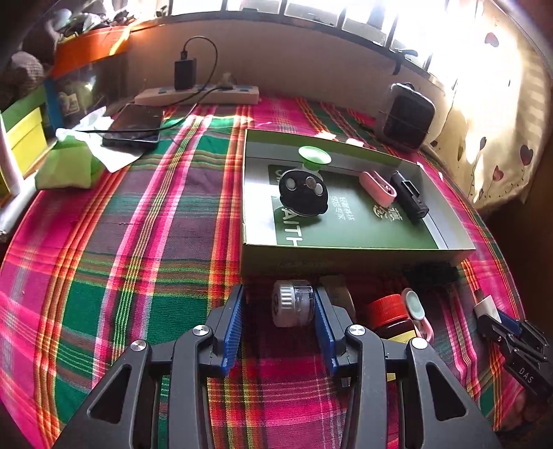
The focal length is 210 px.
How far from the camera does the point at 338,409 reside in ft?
0.296

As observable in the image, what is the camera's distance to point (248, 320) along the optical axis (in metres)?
0.120

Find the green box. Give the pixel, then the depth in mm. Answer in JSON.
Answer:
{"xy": [345, 255], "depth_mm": 124}

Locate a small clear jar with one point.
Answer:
[292,303]

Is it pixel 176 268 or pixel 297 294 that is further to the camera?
pixel 176 268

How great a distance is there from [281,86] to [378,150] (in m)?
0.295

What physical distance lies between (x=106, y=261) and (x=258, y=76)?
506mm

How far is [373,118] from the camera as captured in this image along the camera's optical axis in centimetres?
47.7

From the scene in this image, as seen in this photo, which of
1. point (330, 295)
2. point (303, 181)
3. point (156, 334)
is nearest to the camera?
point (156, 334)

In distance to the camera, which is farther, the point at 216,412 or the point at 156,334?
the point at 156,334

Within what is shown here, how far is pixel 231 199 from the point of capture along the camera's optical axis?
0.180m

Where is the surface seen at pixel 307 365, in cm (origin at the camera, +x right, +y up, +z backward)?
(1.9, -7.7, -10.7)

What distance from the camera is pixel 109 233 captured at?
0.136 meters

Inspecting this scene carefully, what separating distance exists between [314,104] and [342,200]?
1.198 ft

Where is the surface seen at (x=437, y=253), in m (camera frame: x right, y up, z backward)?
(0.136, -0.016, -0.142)

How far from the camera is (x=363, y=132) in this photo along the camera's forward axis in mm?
382

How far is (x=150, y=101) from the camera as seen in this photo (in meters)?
0.303

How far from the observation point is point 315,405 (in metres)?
0.092

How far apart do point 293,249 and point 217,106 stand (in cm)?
34.9
